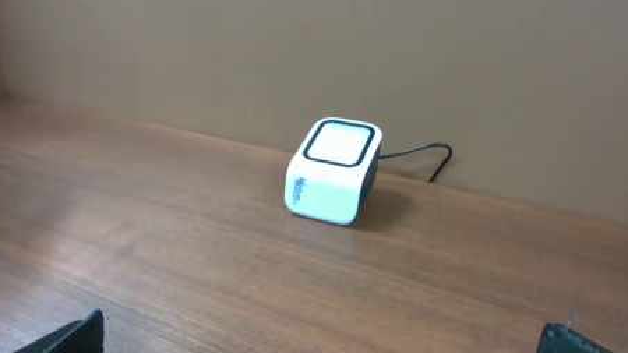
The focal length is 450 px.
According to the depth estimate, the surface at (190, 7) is 69.4 cm from the camera.
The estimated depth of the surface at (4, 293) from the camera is 38.4 cm.
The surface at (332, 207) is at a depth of 50.5 cm.
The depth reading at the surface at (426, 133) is 61.3 cm.
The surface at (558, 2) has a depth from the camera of 49.5 cm.
